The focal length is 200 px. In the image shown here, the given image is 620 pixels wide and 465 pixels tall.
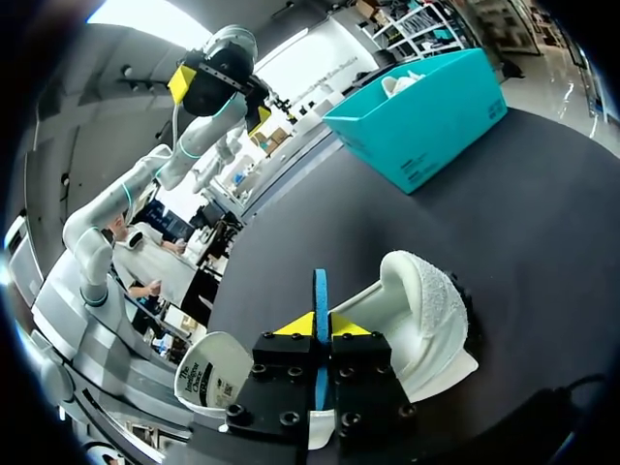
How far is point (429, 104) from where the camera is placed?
20.8cm

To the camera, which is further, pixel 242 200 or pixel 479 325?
pixel 242 200

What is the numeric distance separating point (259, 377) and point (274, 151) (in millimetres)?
4611

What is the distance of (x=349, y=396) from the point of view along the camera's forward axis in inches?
2.14

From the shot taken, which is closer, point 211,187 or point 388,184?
point 388,184

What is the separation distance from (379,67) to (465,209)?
4.657 meters

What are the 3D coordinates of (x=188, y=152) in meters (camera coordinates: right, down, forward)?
(-0.382, -0.244, 0.447)

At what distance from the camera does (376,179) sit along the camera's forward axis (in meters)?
0.386

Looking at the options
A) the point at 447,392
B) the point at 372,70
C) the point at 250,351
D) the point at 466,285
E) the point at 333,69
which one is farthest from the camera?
the point at 372,70

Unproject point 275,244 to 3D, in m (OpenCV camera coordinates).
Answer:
(-0.128, 0.016, 0.536)

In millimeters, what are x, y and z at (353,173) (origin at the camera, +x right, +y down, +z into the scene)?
(73, -158, 476)

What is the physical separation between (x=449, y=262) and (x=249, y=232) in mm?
783

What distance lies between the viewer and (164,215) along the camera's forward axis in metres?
2.182

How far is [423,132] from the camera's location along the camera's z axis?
0.764 ft

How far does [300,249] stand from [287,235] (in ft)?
0.357

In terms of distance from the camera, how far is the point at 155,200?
214.1cm

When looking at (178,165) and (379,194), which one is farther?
(178,165)

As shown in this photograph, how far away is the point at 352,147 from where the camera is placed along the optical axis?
464 millimetres

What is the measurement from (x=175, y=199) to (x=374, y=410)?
594.5 centimetres

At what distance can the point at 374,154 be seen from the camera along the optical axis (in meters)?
0.300

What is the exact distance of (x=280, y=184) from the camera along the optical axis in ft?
3.850

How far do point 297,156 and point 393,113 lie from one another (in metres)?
1.088

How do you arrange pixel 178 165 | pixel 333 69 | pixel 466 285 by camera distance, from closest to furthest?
pixel 466 285 < pixel 178 165 < pixel 333 69
